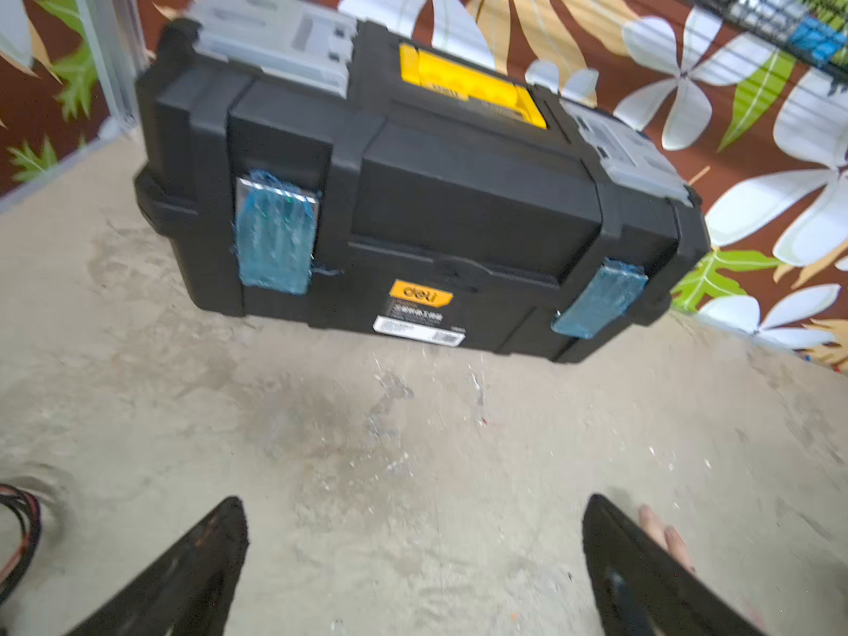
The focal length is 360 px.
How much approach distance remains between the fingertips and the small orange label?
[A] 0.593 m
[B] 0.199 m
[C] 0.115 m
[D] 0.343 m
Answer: B
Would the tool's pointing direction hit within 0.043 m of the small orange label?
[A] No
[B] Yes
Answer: B
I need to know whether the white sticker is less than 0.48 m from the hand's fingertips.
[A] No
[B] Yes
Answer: B
